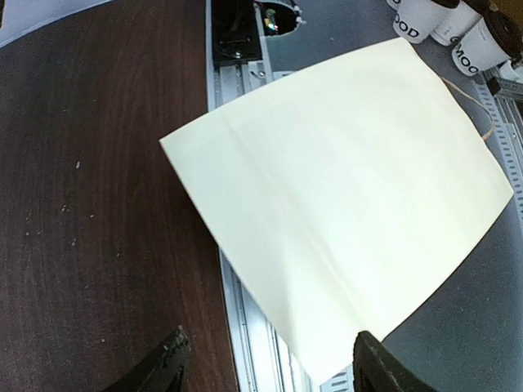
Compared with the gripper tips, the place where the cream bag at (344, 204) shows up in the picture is higher.
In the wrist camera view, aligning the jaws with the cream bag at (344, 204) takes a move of 51 millimetres right and 10 millimetres up.
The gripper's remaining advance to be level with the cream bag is 107 millimetres.
